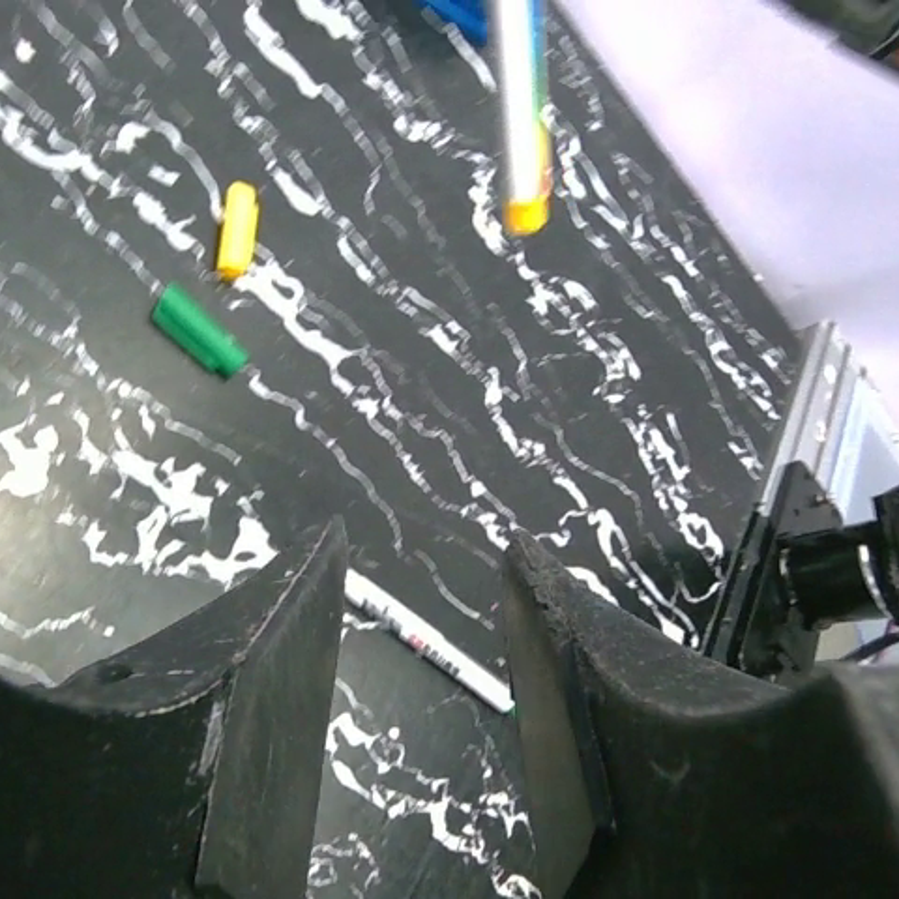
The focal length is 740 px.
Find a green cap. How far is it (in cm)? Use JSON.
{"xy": [176, 317], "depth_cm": 28.6}
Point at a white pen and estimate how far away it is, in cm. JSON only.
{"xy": [364, 594], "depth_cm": 30.1}
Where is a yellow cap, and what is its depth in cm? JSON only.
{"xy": [527, 216], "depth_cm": 16.1}
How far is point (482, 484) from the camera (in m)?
0.366
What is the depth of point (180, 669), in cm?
7.9
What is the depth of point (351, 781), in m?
0.281
